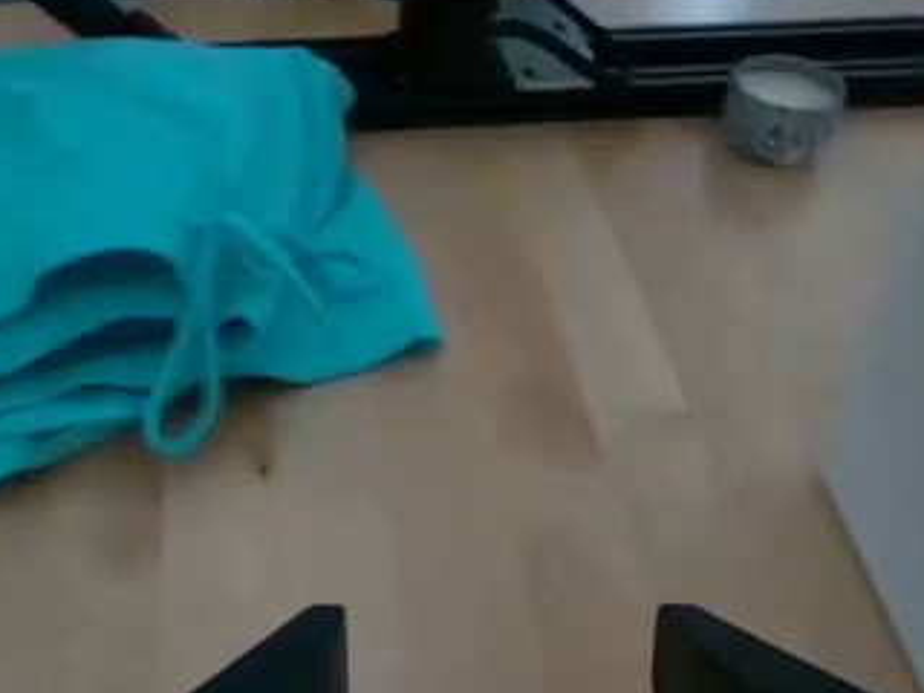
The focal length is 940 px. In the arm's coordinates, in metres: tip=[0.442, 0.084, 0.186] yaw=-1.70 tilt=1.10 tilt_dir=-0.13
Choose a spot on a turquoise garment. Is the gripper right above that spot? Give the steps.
Turquoise garment: pixel (33, 258)
Going straight down, the gripper lands: below the picture
Error right in the picture: about -0.149 m
Error up in the picture: about 0.231 m
Picture right, in the arm's axes = (cos(yaw), sin(yaw)) = (cos(-1.70), sin(-1.70)) = (-0.129, -0.992)
Picture up, in the arm's axes = (-sin(yaw), cos(yaw)) = (0.992, -0.129)
Move = error right * picture right + error up * picture up = -0.149 * (-0.129, -0.992) + 0.231 * (0.992, -0.129) = (0.248, 0.118) m
New position = tip + move = (0.442, 0.084) + (0.248, 0.118) = (0.690, 0.202) m
Length of the move = sqrt(0.248^2 + 0.118^2) = 0.275 m
Lined up (within 0.02 m)? 0.275 >= 0.02, so no
